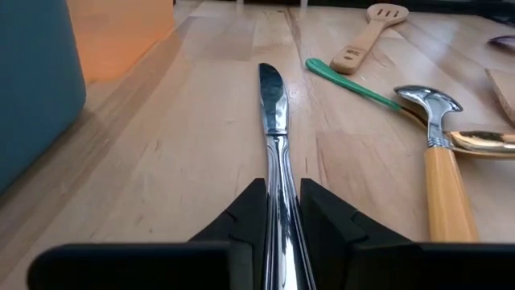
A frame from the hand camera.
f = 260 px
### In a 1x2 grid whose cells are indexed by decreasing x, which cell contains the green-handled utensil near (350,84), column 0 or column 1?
column 0

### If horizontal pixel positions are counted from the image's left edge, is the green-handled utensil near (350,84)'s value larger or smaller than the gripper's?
larger

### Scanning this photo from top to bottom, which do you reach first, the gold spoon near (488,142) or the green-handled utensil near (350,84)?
the green-handled utensil

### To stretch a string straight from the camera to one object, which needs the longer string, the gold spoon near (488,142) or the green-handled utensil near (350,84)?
the green-handled utensil

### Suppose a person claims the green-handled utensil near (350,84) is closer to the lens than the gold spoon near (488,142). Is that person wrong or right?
wrong

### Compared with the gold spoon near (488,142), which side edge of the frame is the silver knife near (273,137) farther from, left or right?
right

